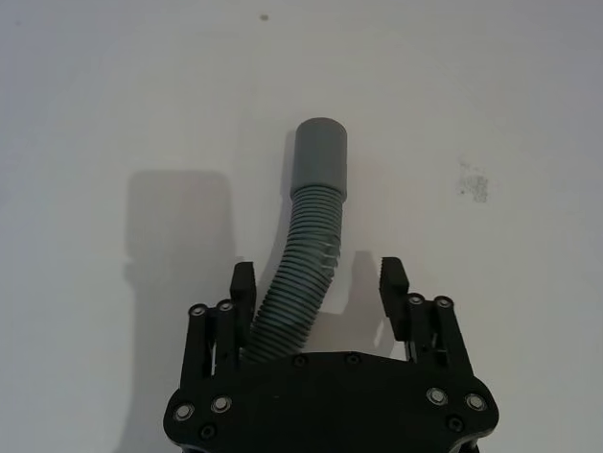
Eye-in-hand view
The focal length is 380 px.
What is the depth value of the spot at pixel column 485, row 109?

roughly 23 cm

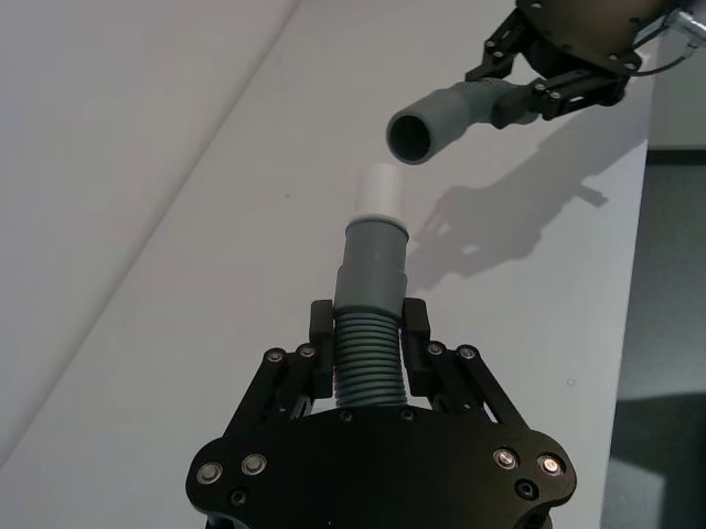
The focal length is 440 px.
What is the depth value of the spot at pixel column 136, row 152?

roughly 42 cm

